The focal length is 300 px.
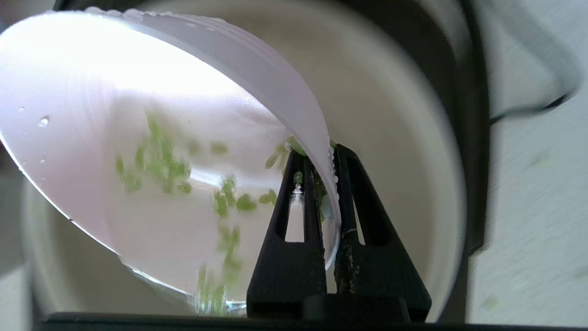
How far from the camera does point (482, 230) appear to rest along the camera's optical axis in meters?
0.326

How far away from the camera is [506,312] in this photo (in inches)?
12.57

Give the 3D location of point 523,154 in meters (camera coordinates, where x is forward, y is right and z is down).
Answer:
(0.321, 0.247, -0.011)

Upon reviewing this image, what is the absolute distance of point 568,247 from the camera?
12.37 inches

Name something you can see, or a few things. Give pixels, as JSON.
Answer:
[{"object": "pale-pink bowl", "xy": [91, 137]}]

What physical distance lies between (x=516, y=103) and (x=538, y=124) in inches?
1.27

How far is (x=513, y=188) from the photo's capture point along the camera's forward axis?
1.055 ft

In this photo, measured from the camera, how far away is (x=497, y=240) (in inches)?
12.78

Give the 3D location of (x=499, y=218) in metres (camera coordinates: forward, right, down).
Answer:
(0.325, 0.224, 0.058)

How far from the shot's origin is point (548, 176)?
317mm

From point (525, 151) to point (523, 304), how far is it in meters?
0.164

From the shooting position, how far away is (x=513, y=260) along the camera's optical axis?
32.2 centimetres

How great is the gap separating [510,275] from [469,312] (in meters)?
0.060

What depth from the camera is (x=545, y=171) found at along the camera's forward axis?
1.042 feet

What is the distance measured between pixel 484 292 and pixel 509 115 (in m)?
0.195
